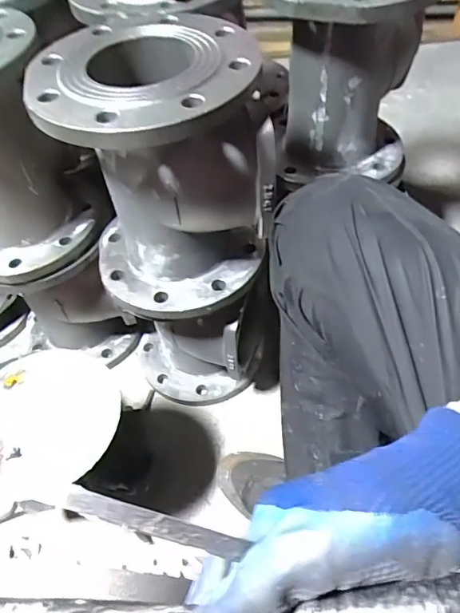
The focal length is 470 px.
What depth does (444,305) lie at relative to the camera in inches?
14.11

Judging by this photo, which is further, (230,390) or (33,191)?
(230,390)

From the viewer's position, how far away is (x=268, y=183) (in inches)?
17.82

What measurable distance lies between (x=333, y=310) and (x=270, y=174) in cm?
14.7

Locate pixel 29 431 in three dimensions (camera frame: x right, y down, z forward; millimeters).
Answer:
(-209, 130, 491)

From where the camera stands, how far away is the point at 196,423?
74.6 centimetres

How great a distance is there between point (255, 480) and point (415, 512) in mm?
464

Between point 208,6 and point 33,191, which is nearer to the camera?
point 208,6

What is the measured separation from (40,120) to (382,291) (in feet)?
1.013

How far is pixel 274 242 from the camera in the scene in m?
0.438

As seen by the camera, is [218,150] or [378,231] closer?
[378,231]

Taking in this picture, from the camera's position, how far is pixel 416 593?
0.197m

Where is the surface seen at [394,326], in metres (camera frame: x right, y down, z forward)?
(0.128, 0.015, 0.370)

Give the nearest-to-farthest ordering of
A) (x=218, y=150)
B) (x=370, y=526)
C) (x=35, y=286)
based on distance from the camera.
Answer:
(x=370, y=526) < (x=218, y=150) < (x=35, y=286)

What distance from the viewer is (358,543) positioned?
0.193 metres

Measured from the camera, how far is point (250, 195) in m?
0.467

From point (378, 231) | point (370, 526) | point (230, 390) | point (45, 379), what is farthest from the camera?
point (230, 390)

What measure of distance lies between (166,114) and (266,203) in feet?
0.461

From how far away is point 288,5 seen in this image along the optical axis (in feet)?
1.649

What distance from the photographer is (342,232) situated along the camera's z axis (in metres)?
0.390

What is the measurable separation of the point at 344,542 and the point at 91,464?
33.3 cm

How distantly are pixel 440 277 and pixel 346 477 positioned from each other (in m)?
0.205

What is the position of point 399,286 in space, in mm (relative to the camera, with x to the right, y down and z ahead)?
(135, -16, 376)
